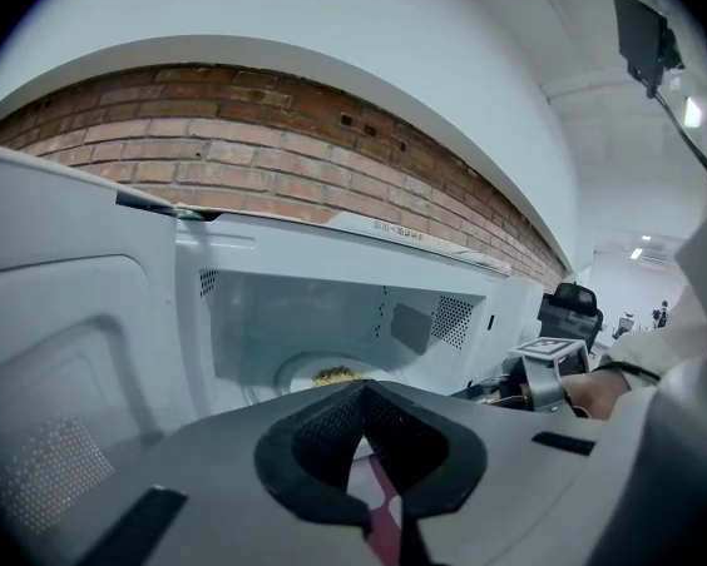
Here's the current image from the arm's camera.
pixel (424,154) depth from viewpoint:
553 mm
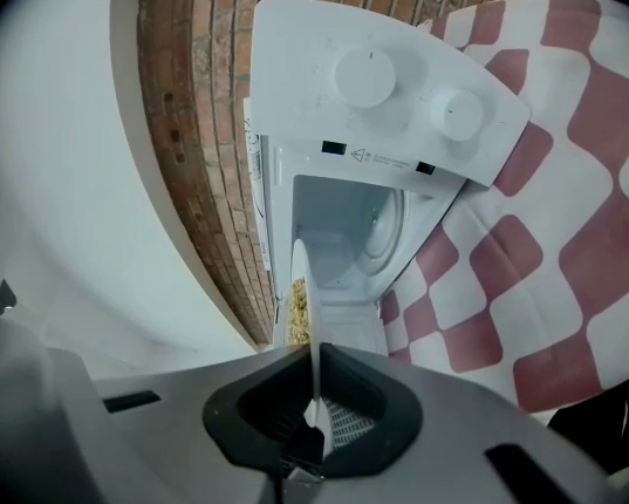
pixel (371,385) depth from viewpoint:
61 mm
